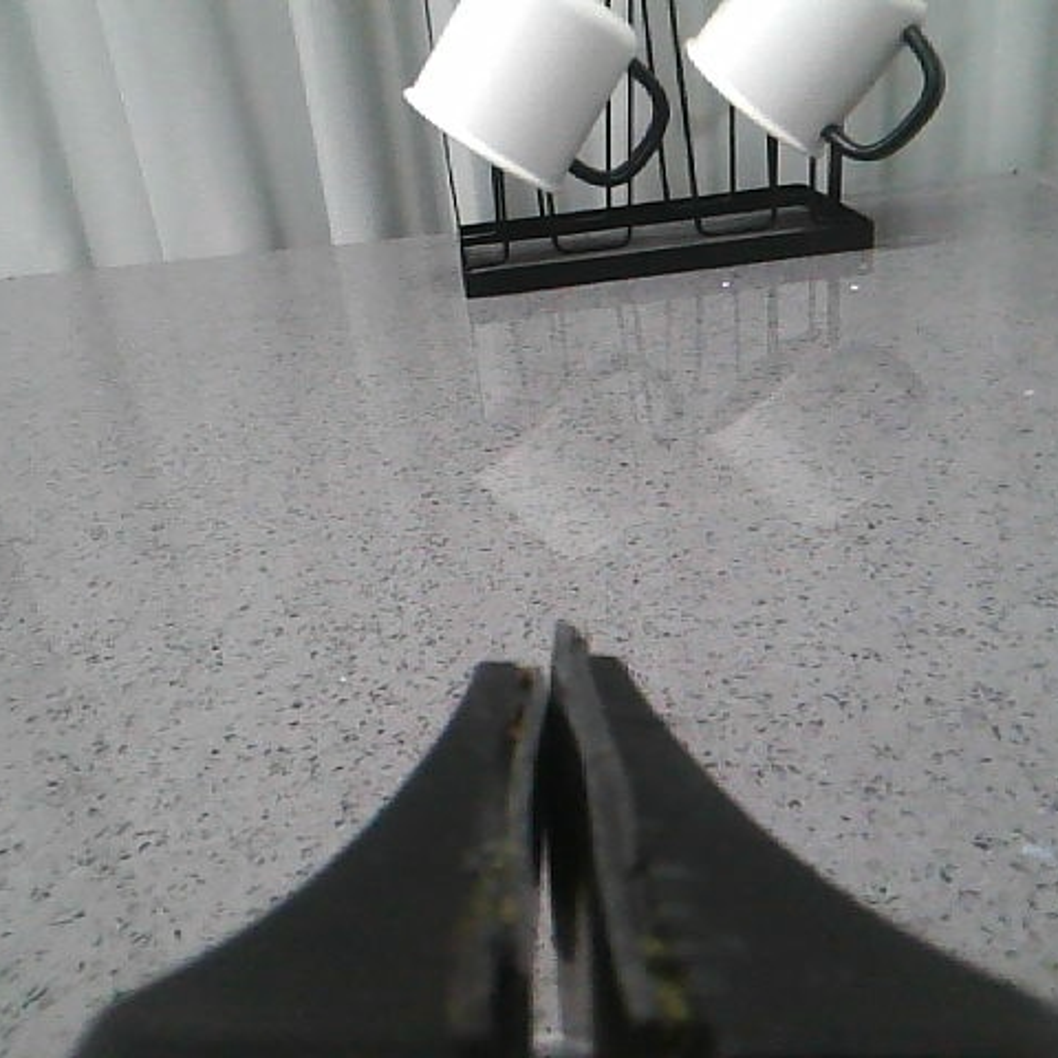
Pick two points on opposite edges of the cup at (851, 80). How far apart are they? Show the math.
Real size ≈ 11.2 cm
Edges: (708, 80), (944, 80)
Size in the image = 944 - 708 = 236 px
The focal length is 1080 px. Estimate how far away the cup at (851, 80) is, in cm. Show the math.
Distance from the camera = focal length * real size / size in the image = 1080 * 11.2 / 236 = 51.3 cm
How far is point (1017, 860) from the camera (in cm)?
19.6
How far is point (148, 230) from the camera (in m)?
0.751
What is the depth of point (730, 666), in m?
0.257
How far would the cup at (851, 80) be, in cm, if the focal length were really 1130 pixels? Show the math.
Distance from the camera = focal length * real size / size in the image = 1130 * 11.2 / 236 = 53.6 cm
